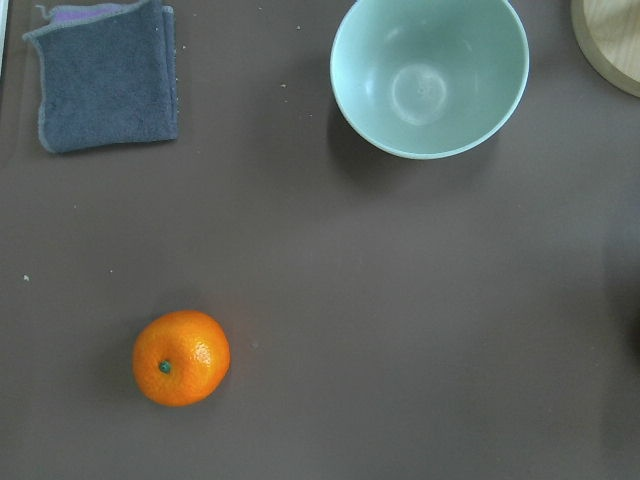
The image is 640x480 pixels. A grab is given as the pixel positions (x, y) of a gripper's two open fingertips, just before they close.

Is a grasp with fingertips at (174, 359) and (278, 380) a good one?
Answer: No

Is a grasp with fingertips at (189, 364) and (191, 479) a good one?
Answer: No

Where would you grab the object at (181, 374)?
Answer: [[164, 302], [208, 408]]

